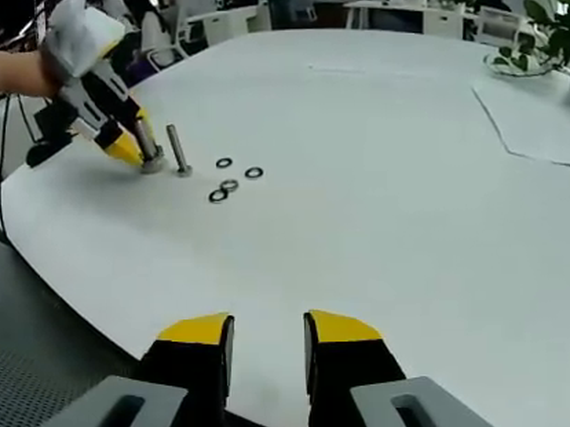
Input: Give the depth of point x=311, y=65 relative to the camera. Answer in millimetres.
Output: ~581 mm.
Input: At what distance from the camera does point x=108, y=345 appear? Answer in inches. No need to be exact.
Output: ~7 in.
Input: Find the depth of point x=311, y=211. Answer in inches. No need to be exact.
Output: ~10 in.
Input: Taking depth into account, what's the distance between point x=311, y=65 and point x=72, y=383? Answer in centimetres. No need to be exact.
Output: ~67 cm.
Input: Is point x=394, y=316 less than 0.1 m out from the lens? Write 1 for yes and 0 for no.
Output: 0
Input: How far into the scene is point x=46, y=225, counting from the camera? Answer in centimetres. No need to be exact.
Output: ~27 cm.
